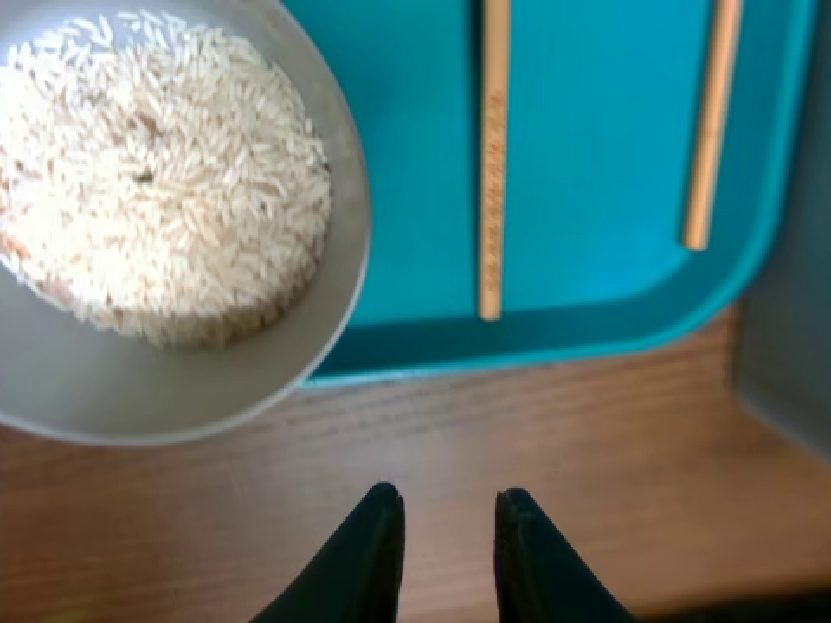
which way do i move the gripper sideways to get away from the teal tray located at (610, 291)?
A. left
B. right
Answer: A
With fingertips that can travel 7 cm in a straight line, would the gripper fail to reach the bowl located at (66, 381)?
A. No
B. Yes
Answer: B
